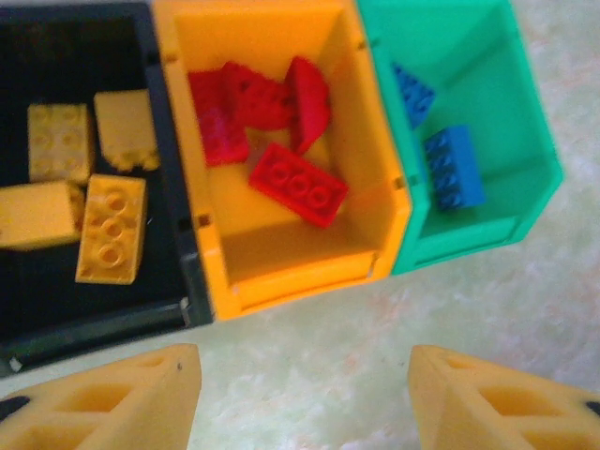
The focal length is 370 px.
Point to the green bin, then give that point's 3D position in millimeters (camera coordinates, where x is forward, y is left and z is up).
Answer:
(487,84), at (280, -144, 107)

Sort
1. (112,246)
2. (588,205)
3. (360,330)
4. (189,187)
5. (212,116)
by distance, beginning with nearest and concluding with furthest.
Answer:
(189,187) < (112,246) < (212,116) < (360,330) < (588,205)

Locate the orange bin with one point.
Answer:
(292, 254)

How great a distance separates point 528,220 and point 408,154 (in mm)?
124

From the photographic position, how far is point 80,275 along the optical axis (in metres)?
0.217

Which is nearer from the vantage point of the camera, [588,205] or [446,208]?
[446,208]

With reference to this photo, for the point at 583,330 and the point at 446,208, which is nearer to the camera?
the point at 446,208

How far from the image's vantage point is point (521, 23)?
36.5cm

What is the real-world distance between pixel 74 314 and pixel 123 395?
19.6 cm

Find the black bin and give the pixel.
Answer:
(142, 304)

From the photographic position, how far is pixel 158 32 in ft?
0.636

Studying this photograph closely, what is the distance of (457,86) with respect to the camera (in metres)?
0.310

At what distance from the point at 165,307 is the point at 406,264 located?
15.7cm

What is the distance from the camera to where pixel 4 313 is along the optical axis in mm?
201

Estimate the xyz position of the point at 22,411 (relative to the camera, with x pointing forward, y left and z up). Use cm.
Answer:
(6.0, 4.6, -3.1)

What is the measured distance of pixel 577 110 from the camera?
1.203 ft

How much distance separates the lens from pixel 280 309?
0.268 m

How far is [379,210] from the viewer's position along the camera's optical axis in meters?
0.232

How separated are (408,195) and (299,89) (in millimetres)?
108

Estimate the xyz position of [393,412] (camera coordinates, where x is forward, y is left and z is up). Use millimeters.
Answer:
(277, -71, -142)
